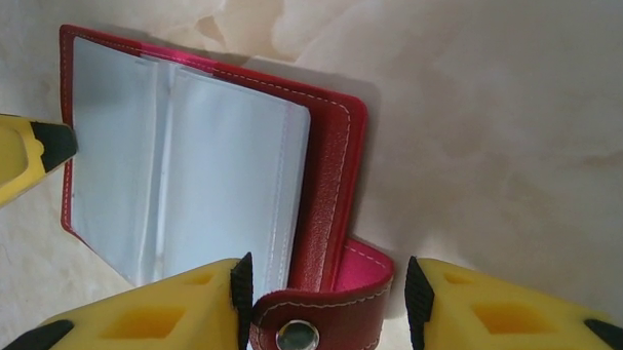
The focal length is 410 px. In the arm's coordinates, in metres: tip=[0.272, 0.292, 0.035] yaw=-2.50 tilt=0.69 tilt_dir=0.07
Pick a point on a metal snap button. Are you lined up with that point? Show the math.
Metal snap button: pixel (297, 340)
Going straight down, the gripper lands at: (329, 278)
Offset right in the picture: about -0.002 m
Offset up in the picture: about -0.011 m
Picture right, in the arm's axes = (cos(yaw), sin(yaw)) = (cos(-2.50), sin(-2.50)) = (-0.801, -0.598)
Picture up, in the arm's axes = (-sin(yaw), cos(yaw)) = (0.598, -0.801)
Move = offset right * picture right + offset up * picture up = -0.002 * (-0.801, -0.598) + (-0.011) * (0.598, -0.801) = (-0.005, 0.010) m
Target = tip + move = (0.272, 0.292) + (-0.005, 0.010) = (0.267, 0.302) m
Length of the move = sqrt((-0.005)^2 + 0.010^2) = 0.011 m
Lined up (within 0.02 m)? 0.011 < 0.02, so yes
